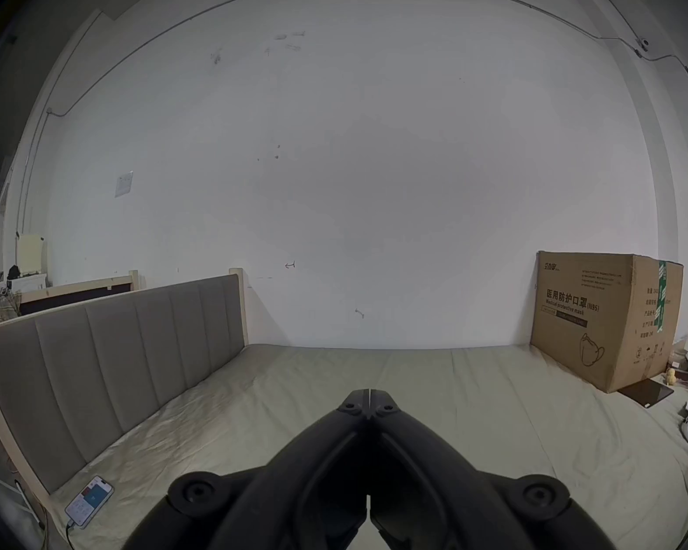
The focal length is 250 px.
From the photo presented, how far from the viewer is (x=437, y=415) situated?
57.9 centimetres

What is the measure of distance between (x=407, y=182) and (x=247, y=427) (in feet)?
3.68

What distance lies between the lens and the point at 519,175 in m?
0.99

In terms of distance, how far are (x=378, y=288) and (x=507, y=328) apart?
0.71m

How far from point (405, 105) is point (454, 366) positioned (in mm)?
1243

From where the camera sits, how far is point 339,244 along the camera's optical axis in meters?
1.14

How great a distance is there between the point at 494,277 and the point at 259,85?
1.65m

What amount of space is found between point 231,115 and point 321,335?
4.312 ft

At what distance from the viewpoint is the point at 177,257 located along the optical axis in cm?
125.3

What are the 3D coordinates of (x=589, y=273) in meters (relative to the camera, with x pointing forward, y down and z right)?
(0.638, -0.019, 0.934)

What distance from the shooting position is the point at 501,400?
1.951ft

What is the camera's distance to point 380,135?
3.511 ft

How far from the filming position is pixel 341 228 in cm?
113.2

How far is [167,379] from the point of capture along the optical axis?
617 mm

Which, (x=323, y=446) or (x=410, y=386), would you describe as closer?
(x=323, y=446)

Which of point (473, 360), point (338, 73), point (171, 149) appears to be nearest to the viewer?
point (473, 360)

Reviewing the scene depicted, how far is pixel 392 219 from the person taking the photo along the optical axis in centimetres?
110.0

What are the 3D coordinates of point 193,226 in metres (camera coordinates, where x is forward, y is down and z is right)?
(1.225, -0.274, -0.842)

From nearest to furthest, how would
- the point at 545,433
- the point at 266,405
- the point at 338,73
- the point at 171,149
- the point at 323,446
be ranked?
the point at 323,446
the point at 545,433
the point at 266,405
the point at 338,73
the point at 171,149

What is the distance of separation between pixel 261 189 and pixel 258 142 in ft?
0.87

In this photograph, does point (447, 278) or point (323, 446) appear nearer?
point (323, 446)

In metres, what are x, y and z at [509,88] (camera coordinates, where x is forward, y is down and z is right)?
(0.935, -1.091, 0.894)

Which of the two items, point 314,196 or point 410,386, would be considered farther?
point 314,196
